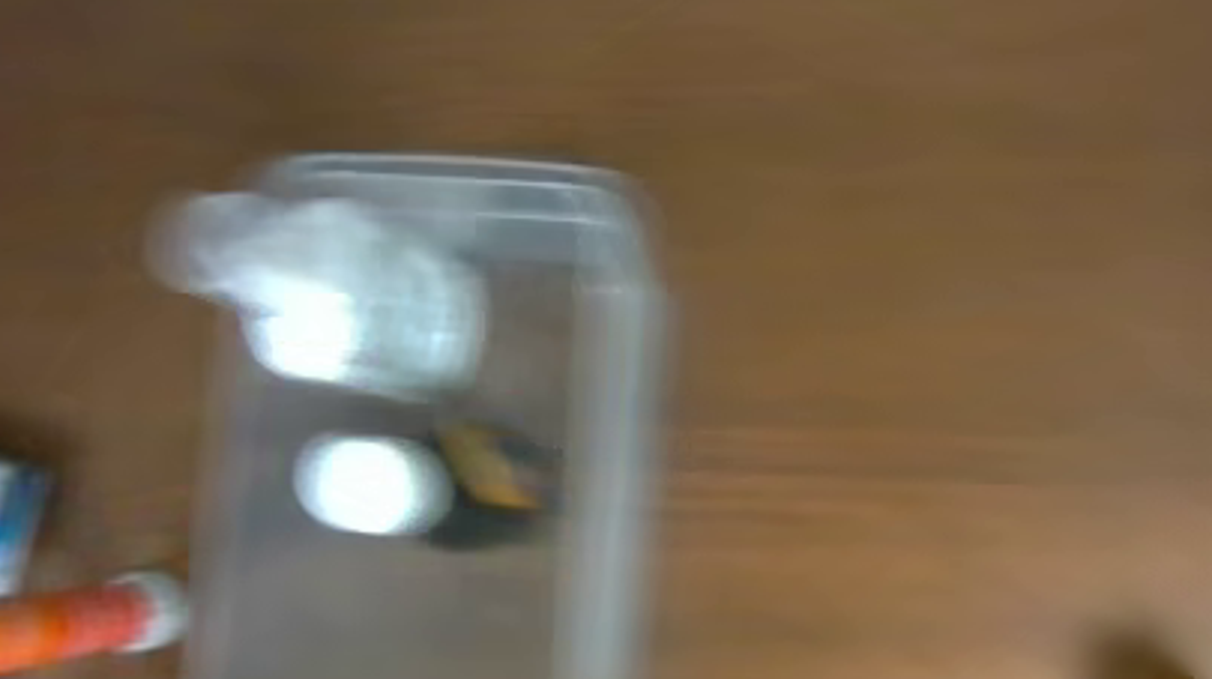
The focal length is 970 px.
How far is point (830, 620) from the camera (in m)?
0.398
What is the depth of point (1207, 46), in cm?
39.3
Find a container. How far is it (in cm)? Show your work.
Position in the image: (435, 653)
Opposite edges: (195, 547), (643, 583)
Apparent span = √((643 - 195)² + (583 - 547)²) = 449 px
Physical span ≈ 20.5 cm
Distance from the camera = focal length · physical span / apparent span = 970 · 20.5 / 449 = 44.3 cm
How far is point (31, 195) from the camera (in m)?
0.453
